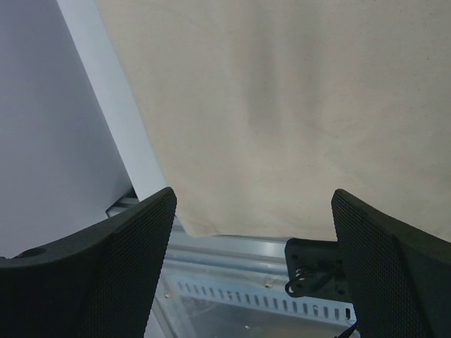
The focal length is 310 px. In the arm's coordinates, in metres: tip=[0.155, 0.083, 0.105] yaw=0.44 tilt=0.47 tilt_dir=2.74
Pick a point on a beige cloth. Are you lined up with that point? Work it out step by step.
Beige cloth: at (291, 83)
Going straight down, the gripper lands at: (294, 122)
Offset right in the picture ≈ -0.005 m
Offset up in the picture ≈ 0.029 m
Picture right, in the arm's axes = (cos(yaw), sin(yaw)) = (cos(0.44), sin(0.44)) = (0.905, 0.426)
Picture up, in the arm's axes = (-sin(yaw), cos(yaw)) = (-0.426, 0.905)
Move = offset right × picture right + offset up × picture up = -0.005 × (0.905, 0.426) + 0.029 × (-0.426, 0.905) = (-0.017, 0.024) m
New position = tip + move = (0.155, 0.083) + (-0.017, 0.024) = (0.138, 0.107) m
Distance to move = √((-0.017)² + 0.024²) = 0.029 m
Lined up (within 0.02 m)? 0.029 ≥ 0.02, so no
